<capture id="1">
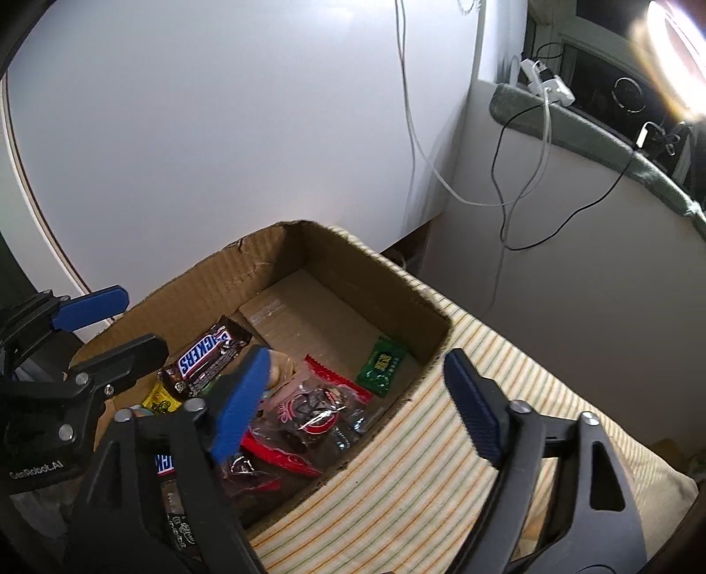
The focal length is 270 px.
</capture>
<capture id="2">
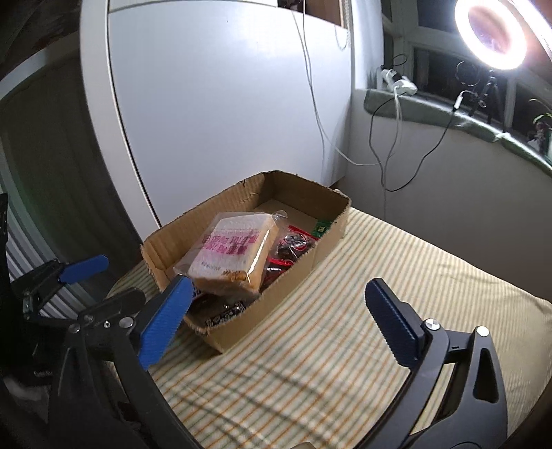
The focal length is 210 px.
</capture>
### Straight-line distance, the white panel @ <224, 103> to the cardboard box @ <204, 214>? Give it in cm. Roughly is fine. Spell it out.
Eighteen centimetres

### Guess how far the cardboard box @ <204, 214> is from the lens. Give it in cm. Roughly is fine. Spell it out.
Thirty-one centimetres

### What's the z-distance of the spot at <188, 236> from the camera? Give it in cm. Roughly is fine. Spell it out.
Thirty centimetres

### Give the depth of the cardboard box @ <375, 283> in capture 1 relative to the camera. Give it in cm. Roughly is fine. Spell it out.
Twenty-one centimetres

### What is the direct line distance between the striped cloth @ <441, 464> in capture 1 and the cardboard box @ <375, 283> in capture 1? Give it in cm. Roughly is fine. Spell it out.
Fourteen centimetres

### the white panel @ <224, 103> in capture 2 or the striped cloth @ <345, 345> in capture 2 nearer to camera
The striped cloth

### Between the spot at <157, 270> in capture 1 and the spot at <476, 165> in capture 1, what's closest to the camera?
The spot at <157, 270> in capture 1

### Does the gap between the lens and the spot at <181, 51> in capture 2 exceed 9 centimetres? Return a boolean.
True

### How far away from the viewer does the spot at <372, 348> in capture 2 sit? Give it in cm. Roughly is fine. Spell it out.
Eighteen centimetres

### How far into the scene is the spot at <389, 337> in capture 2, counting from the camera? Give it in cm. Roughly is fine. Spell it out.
Seven centimetres

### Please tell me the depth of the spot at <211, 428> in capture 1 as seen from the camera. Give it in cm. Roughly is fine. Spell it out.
Six centimetres

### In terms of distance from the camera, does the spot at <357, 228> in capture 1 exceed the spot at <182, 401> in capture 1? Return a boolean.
True

